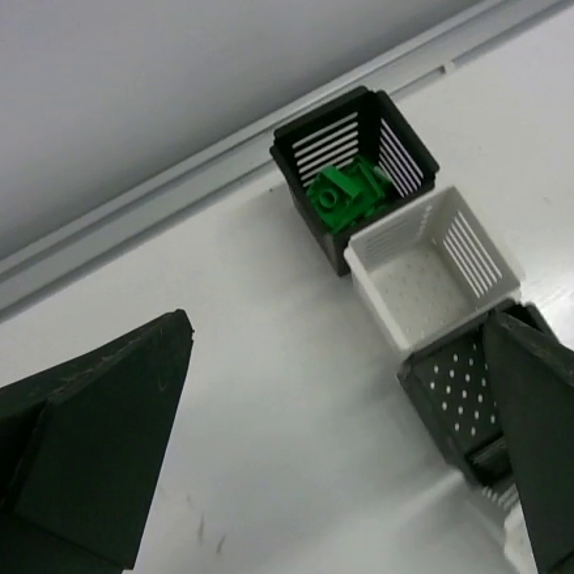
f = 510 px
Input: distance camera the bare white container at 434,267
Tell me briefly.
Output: The bare white container at 434,267 lies at roughly 40.7 centimeters from the camera.
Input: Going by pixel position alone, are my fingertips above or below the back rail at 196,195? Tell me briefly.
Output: The fingertips appear below the back rail at 196,195 in the photo.
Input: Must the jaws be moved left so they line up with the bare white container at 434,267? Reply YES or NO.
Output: NO
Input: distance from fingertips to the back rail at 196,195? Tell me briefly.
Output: The separation between the fingertips and the back rail at 196,195 measures 32.2 centimeters.
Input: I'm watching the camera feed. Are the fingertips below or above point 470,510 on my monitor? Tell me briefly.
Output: The fingertips appear above point 470,510 in the picture.
